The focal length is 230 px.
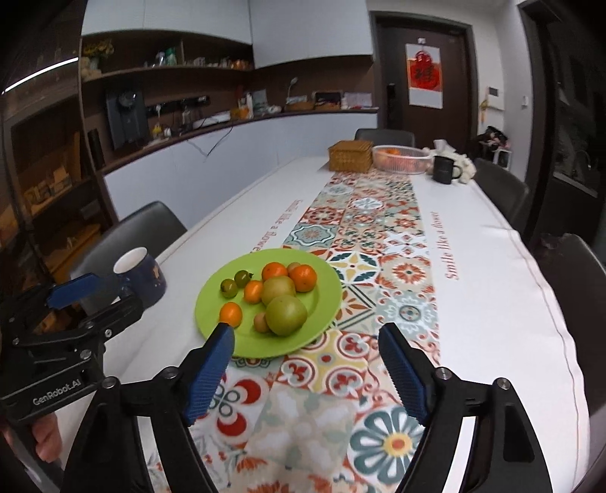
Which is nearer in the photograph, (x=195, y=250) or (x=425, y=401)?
(x=425, y=401)

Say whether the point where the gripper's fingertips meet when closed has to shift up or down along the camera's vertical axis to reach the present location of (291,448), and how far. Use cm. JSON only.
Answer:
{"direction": "down", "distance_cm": 14.7}

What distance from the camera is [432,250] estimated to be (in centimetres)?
40.7

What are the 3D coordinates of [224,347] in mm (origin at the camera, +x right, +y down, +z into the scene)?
(-39, 41, 100)

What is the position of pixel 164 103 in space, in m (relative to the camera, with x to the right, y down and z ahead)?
(-0.972, -1.076, 1.098)

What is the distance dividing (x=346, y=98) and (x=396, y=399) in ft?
7.144

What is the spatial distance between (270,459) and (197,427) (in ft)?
0.298

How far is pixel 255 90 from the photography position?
1854 mm

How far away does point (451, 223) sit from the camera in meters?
0.488

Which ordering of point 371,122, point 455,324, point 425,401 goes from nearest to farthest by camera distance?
point 425,401, point 455,324, point 371,122

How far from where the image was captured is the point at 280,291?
0.973 feet

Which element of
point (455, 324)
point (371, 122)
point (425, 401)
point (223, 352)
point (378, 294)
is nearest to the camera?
point (425, 401)

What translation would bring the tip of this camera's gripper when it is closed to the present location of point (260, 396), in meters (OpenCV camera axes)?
(-0.052, 0.113, 0.096)

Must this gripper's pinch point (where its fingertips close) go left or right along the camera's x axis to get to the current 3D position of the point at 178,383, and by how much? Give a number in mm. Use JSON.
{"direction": "left", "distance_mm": 48}

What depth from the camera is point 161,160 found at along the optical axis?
34.68 inches

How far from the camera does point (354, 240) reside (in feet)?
1.505

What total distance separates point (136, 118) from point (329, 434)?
161.8cm

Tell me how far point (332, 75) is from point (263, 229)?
76.22 inches

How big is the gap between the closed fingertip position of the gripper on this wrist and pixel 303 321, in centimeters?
14.5

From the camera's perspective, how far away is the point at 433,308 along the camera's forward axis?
29.9cm

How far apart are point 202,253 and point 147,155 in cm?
74.7

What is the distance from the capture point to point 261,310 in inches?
12.70

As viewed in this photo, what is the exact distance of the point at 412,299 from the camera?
1.046 feet

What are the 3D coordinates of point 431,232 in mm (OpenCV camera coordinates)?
(274, -62, 458)

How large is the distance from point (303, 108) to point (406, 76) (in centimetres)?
105.9

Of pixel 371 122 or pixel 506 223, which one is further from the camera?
pixel 371 122

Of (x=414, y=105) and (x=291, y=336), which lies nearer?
(x=291, y=336)
